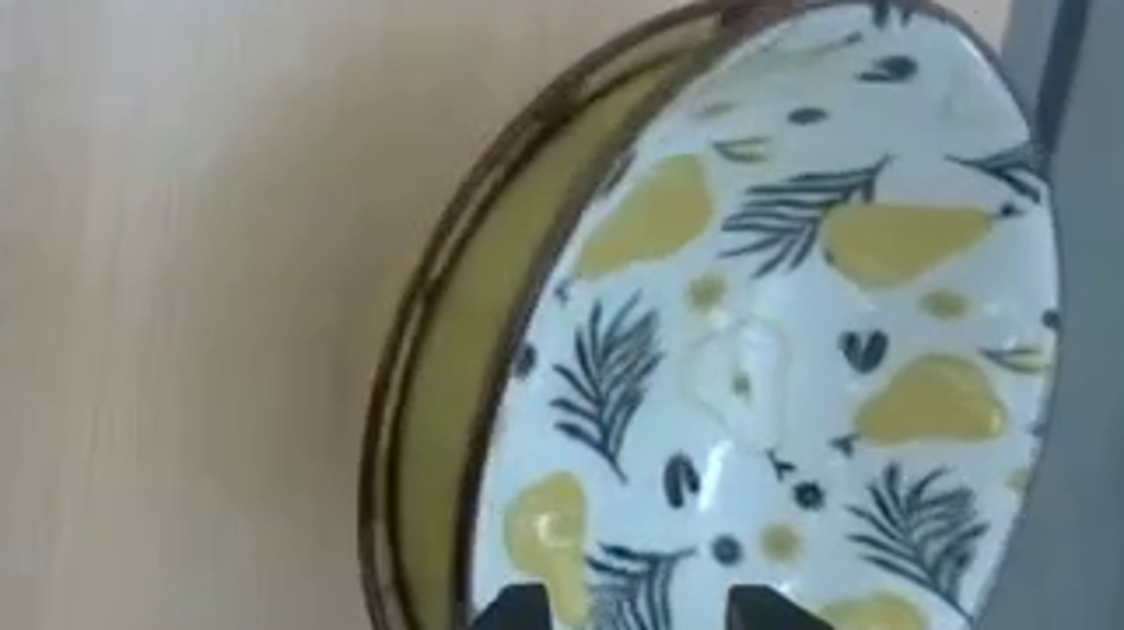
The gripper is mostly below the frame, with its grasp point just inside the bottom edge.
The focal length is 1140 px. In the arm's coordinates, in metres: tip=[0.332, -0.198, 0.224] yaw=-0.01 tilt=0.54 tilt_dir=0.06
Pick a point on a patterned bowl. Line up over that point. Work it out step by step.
Patterned bowl: pixel (747, 260)
Going straight down, the gripper lands at: (344, 415)
Offset right in the image ≈ 0.060 m
Offset up in the image ≈ 0.021 m
Image right, in the arm's axes = (cos(yaw), sin(yaw)) = (cos(-0.01), sin(-0.01)) = (1.000, -0.010)
Image up, in the arm's axes = (-sin(yaw), cos(yaw)) = (0.010, 1.000)
Move = offset right × image right + offset up × image up = 0.060 × (1.000, -0.010) + 0.021 × (0.010, 1.000) = (0.060, 0.020) m
New position = tip + move = (0.332, -0.198) + (0.060, 0.020) = (0.392, -0.178) m
Distance to move = √(0.060² + 0.020²) = 0.063 m
Already lined up (within 0.02 m)? 0.063 ≥ 0.02, so no
